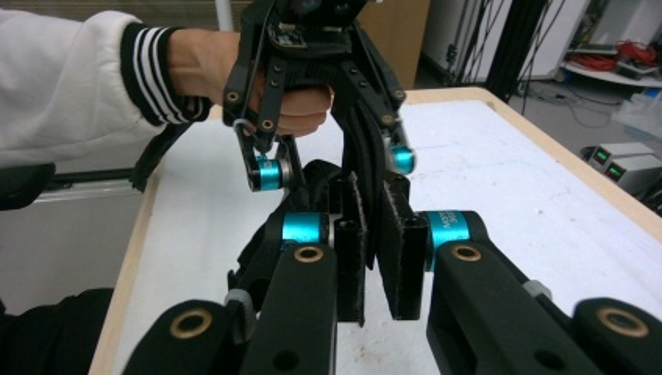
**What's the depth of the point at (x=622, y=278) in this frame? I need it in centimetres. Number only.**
30.6

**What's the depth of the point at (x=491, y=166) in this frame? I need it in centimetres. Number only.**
43.8

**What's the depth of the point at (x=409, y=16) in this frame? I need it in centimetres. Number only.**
174.8

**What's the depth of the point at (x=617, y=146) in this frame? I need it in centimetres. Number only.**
146.1

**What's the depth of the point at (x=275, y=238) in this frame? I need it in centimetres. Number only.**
8.3

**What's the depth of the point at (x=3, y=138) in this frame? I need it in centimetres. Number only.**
29.5

